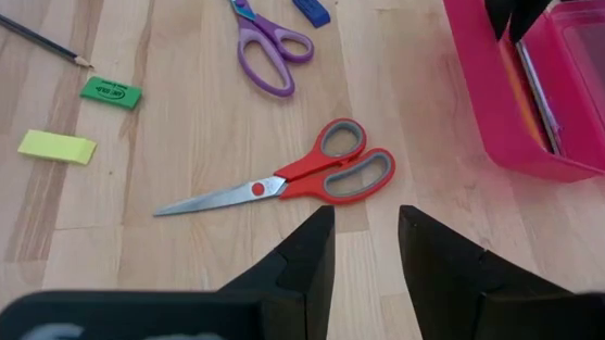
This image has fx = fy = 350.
Prompt: Panning which way, left or right, would bring the dark pencil at pixel [5, 22] through the centre of the view before it exits? Format: JSON
Response: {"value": "left"}

Prompt: If the robot must leave behind whichever item appears nearer the top of the photo, which of the dark pencil at pixel [5, 22] or the red-handled scissors at pixel [304, 178] does it take? Format: JSON
Response: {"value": "the red-handled scissors"}

Prompt: Exchanging the red-handled scissors at pixel [304, 178] with the dark pencil at pixel [5, 22], does the red-handled scissors at pixel [304, 178] travel toward the image's right or left side? Format: JSON
Response: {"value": "left"}

